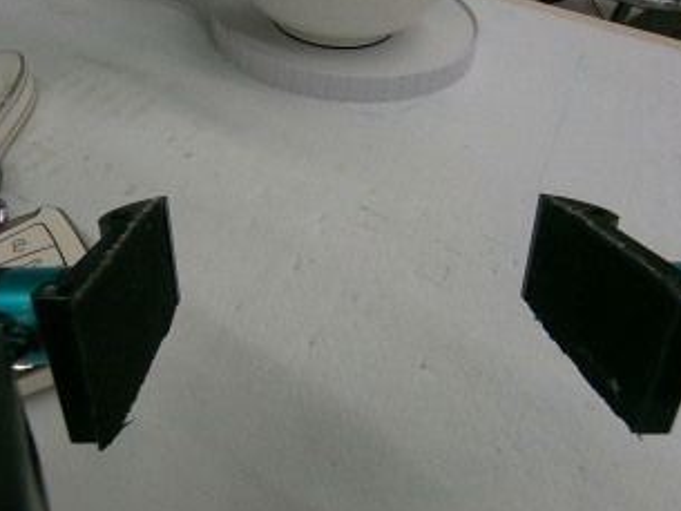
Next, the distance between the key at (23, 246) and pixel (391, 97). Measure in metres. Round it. Close to 0.19 metres.
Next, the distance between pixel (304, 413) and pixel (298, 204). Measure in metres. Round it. Close to 0.09 metres.
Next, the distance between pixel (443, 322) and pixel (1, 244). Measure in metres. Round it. Close to 0.15 metres.
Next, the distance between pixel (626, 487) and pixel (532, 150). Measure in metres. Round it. Close to 0.16 metres.
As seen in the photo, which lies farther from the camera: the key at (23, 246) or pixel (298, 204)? Pixel (298, 204) is the farther one.
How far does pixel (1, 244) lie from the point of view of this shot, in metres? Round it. Approximately 0.15 metres.
